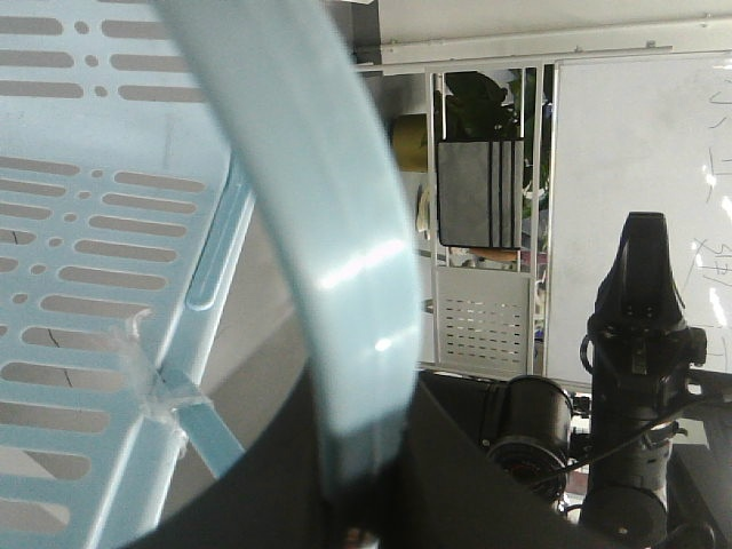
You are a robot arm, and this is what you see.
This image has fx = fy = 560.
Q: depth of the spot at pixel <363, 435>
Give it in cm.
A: approximately 8.5 centimeters
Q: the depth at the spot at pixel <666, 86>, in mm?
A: approximately 1676 millimeters
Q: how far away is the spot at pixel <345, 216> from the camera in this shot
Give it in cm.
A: approximately 6.6 centimeters
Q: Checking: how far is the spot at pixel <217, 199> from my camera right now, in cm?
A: approximately 31.1 centimeters
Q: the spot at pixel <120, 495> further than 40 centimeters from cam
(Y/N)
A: N
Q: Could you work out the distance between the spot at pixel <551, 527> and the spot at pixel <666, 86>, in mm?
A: approximately 1924 millimeters
